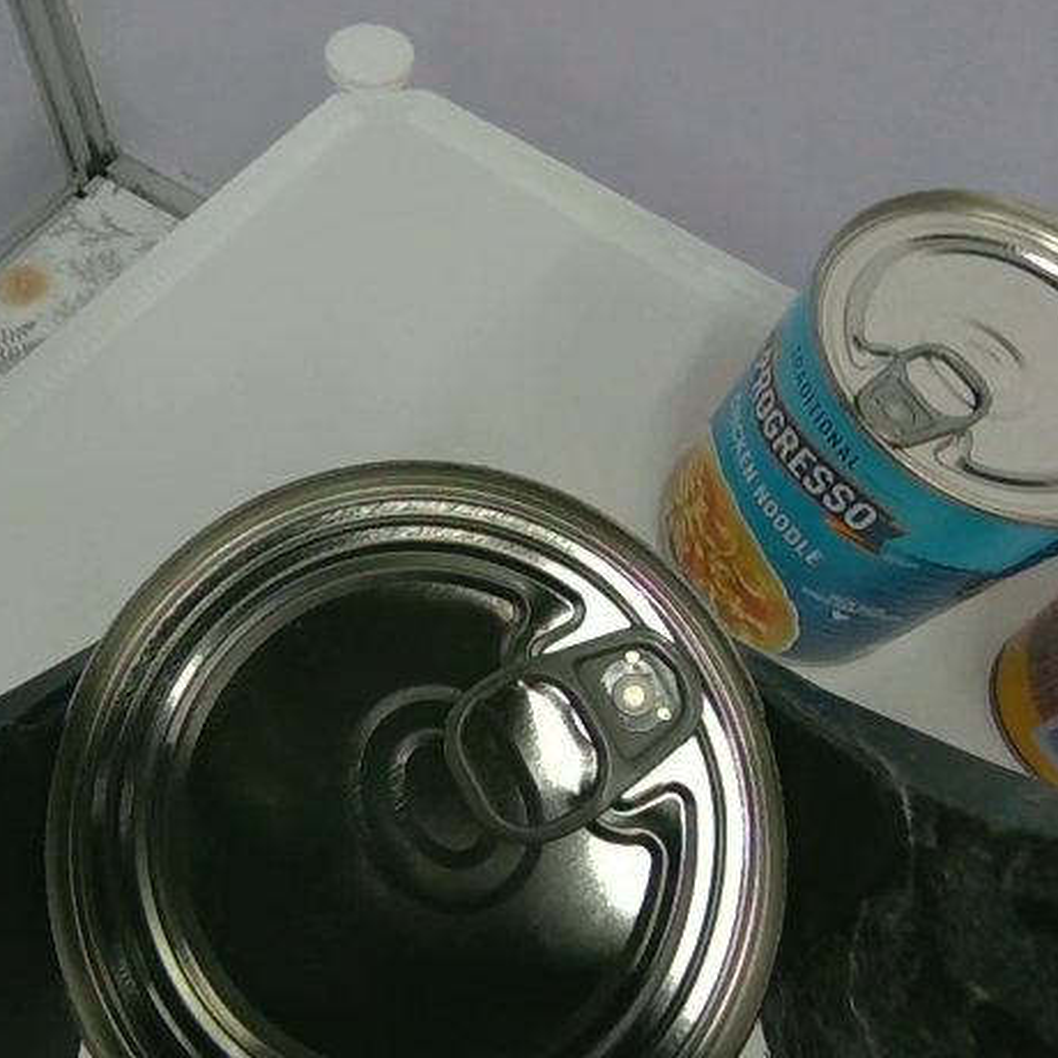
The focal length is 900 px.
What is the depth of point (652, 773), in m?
0.10
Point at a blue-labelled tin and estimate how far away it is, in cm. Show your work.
Position in the image: (932, 426)
Edge pixels: (826, 253), (993, 581)
Size in pixels = √((993 − 826)² + (581 − 253)²) = 368 px
True size ≈ 8.2 cm
Distance from the camera = focal length × true size / size in pixels = 900 × 8.2 / 368 = 20.1 cm
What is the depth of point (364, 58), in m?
0.35
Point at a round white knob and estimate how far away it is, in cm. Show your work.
Position in the image: (371, 58)
Edge pixels: (327, 57), (412, 57)
Size in pixels = 412 − 327 = 85 px
True size ≈ 3.4 cm
Distance from the camera = focal length × true size / size in pixels = 900 × 3.4 / 85 = 36.0 cm
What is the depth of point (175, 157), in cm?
72.7
